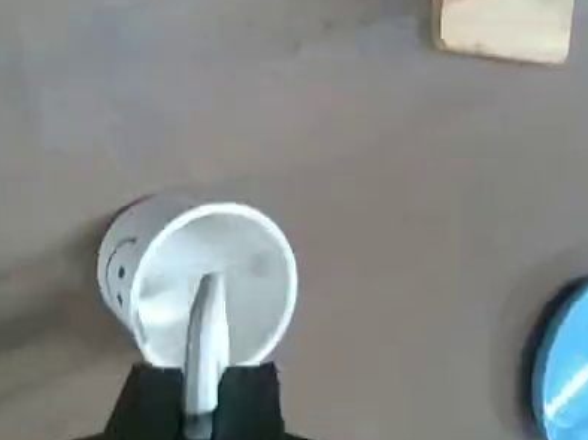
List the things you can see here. White cup, black gripper, pale pointed strip, light wooden piece, blue rounded object
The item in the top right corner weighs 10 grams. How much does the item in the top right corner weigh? 10 grams
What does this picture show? A black gripper is at a white cup with a face drawn on its side, on a greyish-brown surface with a light wooden piece and a blue rounded object near the edges.
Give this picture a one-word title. Cup
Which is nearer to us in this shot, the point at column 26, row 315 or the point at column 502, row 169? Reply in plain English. The point at column 26, row 315 sits closer.
